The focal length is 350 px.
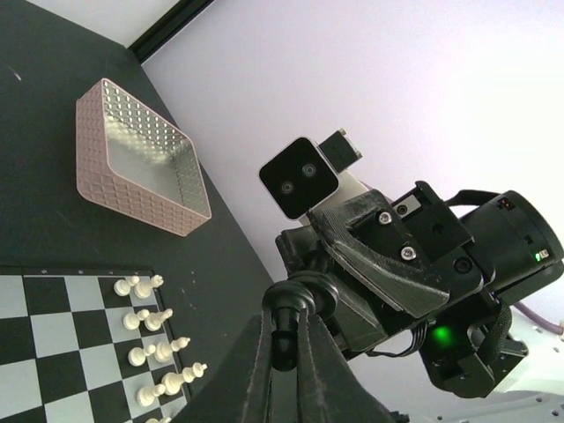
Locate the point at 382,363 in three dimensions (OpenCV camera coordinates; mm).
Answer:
(205, 309, 709)

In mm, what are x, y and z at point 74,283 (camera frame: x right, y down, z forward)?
(-180, 60, 295)

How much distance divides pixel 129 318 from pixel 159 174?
10.84 inches

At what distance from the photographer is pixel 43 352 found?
24.5 cm

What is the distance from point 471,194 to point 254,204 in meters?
0.52

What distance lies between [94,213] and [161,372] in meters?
0.18

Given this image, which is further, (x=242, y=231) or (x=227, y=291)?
(x=242, y=231)

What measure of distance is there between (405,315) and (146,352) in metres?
0.25

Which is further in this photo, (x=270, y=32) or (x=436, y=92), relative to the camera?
(x=270, y=32)

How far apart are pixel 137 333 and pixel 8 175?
0.612ft

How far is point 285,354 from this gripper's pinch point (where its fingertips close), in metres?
0.01

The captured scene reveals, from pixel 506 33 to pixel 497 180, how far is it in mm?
243

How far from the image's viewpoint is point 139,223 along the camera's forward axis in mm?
432

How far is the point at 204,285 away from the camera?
479mm

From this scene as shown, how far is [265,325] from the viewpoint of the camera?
81 millimetres

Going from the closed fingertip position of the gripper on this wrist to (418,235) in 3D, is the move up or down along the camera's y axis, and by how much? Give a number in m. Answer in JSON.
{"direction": "up", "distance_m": 0.022}

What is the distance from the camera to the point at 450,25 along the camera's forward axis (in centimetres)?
58.9

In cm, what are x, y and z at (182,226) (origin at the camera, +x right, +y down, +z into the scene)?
(-13.8, 1.7, 47.5)

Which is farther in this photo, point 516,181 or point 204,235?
point 516,181

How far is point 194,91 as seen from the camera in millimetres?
727

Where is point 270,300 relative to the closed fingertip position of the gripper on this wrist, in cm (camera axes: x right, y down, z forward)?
(-0.4, -0.8, 0.5)

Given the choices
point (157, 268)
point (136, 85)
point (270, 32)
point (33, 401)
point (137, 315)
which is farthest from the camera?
point (270, 32)

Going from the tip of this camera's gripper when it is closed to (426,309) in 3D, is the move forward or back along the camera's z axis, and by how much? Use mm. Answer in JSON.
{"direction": "forward", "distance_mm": 57}

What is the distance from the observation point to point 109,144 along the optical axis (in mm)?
468

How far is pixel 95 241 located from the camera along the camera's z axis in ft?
1.17

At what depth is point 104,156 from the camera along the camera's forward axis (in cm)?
36.8

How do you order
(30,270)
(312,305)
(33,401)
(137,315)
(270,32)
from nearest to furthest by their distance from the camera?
(312,305), (33,401), (30,270), (137,315), (270,32)
